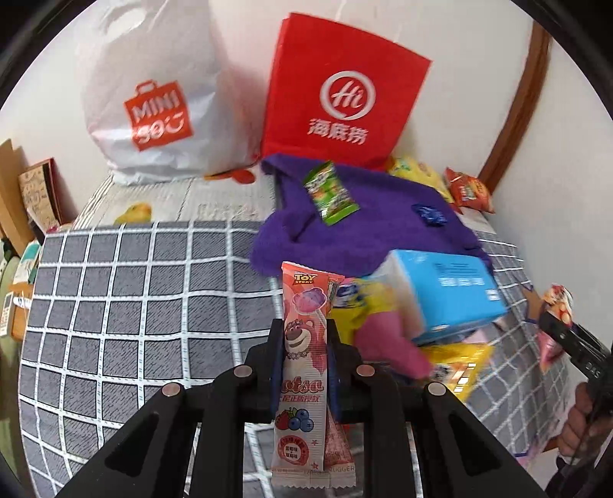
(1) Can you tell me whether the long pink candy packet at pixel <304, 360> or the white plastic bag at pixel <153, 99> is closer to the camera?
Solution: Closer: the long pink candy packet
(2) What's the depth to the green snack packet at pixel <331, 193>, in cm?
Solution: The green snack packet at pixel <331, 193> sits about 29.3 cm away.
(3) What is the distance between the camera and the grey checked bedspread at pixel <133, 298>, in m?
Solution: I'd estimate 0.177 m.
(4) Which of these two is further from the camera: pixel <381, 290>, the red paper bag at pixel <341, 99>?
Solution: the red paper bag at pixel <341, 99>
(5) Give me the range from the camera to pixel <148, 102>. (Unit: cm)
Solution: 19.6 cm.
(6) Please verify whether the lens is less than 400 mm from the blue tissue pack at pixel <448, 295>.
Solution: Yep
